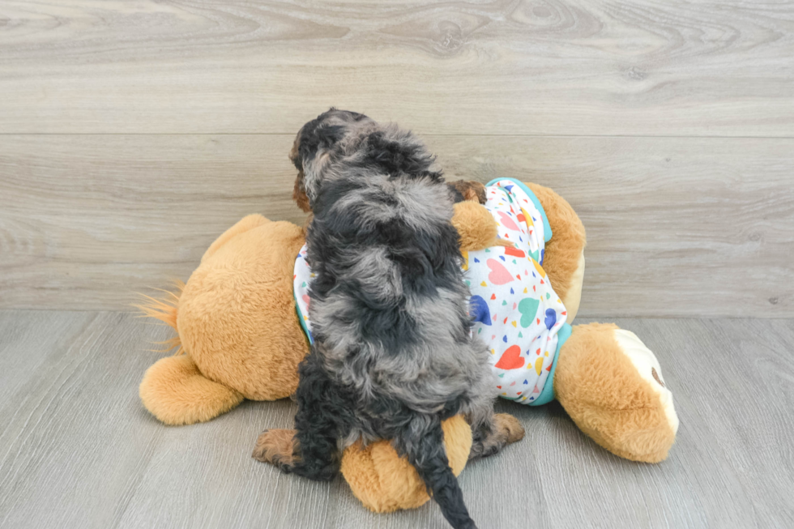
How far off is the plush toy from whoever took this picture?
59.1 cm
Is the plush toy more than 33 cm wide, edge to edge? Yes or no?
no
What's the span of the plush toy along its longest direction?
41.0 cm
